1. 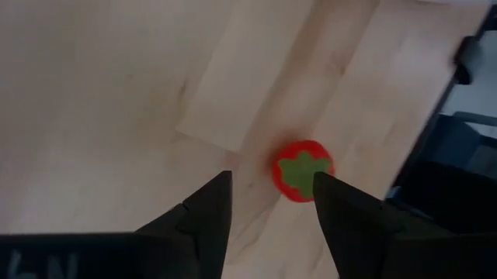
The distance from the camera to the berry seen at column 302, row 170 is 14.7 centimetres.
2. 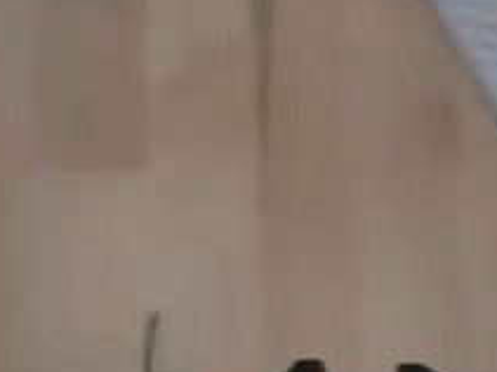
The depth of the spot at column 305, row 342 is 30.3 centimetres.
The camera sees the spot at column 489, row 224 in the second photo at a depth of 33.2 centimetres.
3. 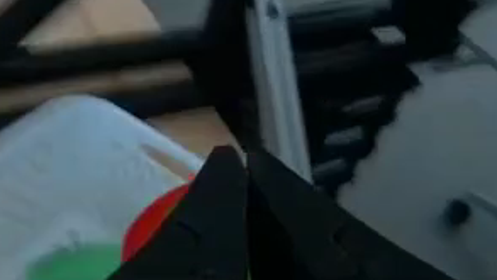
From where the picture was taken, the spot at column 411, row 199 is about 152.1 centimetres away.
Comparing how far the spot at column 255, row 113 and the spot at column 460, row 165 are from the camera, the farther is the spot at column 460, row 165.
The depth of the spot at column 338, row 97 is 46.2 centimetres.
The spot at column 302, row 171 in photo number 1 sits 14.7 centimetres from the camera.
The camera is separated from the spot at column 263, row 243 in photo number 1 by 19.1 centimetres.
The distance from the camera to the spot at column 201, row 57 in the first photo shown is 12.1 centimetres.
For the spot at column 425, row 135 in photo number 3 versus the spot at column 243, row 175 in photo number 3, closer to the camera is the spot at column 243, row 175 in photo number 3.
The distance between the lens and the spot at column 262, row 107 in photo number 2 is 32.4 centimetres.
